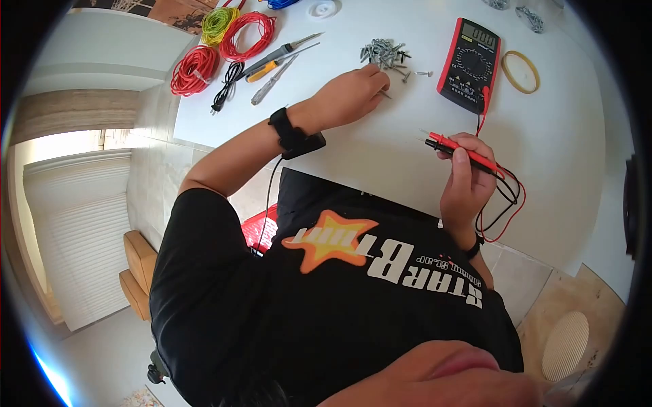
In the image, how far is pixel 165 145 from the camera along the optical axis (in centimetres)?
192.5

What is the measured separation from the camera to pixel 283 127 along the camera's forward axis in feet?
0.85

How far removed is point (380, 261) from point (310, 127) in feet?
0.61

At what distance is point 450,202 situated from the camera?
21.5cm

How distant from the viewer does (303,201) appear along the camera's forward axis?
0.50 metres

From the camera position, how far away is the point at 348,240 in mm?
220

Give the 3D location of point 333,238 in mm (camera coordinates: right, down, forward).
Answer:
(13, 34, 222)

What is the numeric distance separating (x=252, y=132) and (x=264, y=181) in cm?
102.4

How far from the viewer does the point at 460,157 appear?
0.607ft

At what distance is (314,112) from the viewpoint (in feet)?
0.83

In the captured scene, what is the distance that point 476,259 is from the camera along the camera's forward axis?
10.36 inches

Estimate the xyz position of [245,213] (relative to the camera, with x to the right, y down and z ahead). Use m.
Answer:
(-0.554, 0.041, 1.453)

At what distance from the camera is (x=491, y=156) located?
17.1 cm

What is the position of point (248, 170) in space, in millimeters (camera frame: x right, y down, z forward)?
(-106, -54, 290)

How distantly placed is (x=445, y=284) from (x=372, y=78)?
0.902 ft
